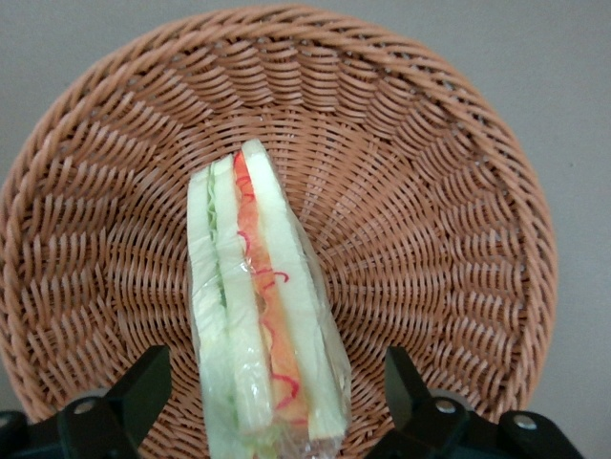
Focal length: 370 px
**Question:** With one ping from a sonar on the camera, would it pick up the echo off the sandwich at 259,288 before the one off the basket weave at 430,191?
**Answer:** Yes

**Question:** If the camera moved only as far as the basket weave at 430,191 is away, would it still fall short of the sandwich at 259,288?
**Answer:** No

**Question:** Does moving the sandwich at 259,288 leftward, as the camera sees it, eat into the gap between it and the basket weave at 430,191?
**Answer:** No

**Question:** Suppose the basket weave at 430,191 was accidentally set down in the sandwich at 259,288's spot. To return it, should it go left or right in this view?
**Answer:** Right

